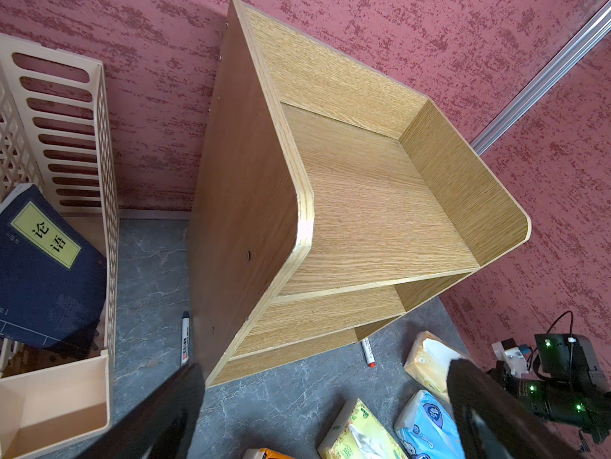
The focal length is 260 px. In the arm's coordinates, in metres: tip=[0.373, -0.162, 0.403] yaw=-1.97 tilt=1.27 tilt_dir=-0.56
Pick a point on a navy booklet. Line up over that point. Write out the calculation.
Navy booklet: pixel (35, 273)
Going straight down, the gripper lands at: (192, 456)
Offset right in the image ≈ -0.228 m
Offset up in the image ≈ 0.137 m
Image right, in the arm's axes = (cos(yaw), sin(yaw)) = (cos(-1.97), sin(-1.97)) = (-0.389, -0.921)
Image up, in the arm's axes = (-sin(yaw), cos(yaw)) = (0.921, -0.389)
Move = offset right × image right + offset up × image up = -0.228 × (-0.389, -0.921) + 0.137 × (0.921, -0.389) = (0.215, 0.157) m
New position = tip + move = (0.373, -0.162) + (0.215, 0.157) = (0.588, -0.005) m
Distance to move = √(0.215² + 0.157²) = 0.266 m
Lined up to begin with (within 0.02 m)? 0.266 ≥ 0.02, so no
